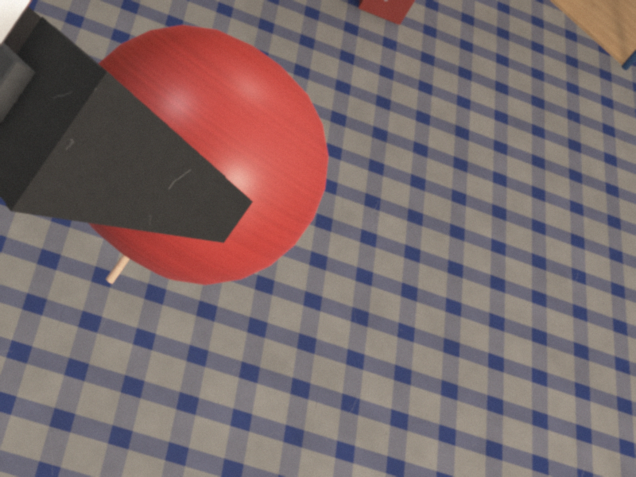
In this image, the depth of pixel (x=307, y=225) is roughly 364 mm.
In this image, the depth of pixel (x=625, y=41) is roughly 1925 mm.
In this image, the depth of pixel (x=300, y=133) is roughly 343 mm.
